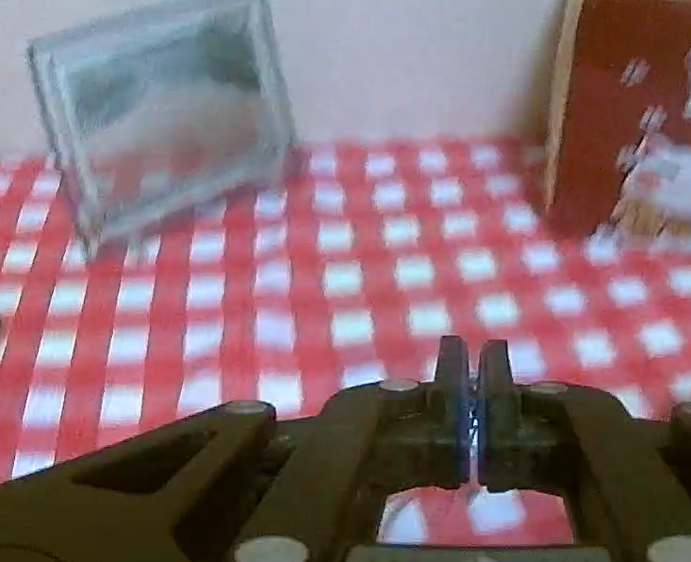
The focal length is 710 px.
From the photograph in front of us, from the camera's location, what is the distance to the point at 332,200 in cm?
62.2

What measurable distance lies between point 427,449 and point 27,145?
2.273 feet

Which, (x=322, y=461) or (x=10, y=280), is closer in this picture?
(x=322, y=461)

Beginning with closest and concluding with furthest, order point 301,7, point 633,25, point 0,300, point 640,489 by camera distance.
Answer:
point 640,489 < point 633,25 < point 0,300 < point 301,7

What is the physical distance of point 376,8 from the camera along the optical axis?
619 mm

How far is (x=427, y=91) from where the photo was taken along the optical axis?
26.60 inches

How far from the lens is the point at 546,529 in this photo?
36.8 cm

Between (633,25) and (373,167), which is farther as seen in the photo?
(373,167)

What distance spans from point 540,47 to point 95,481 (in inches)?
26.18

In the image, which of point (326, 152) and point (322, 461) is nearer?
point (322, 461)

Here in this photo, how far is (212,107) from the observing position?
57.5 cm

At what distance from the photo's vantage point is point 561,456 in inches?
3.72

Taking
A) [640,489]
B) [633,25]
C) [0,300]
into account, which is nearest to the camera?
[640,489]

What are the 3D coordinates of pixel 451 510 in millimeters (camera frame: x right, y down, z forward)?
(56, 132, 383)

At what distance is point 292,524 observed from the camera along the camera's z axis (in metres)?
0.070

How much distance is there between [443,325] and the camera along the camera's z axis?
0.498 m

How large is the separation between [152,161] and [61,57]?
11.6 cm

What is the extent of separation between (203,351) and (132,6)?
336 mm

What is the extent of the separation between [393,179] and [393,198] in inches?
1.19

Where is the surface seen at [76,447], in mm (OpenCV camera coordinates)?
(-173, 108, 416)

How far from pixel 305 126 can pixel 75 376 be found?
0.348m

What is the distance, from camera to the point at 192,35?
545 millimetres

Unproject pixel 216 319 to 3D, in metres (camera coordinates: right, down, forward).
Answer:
(-0.094, 0.029, 0.506)
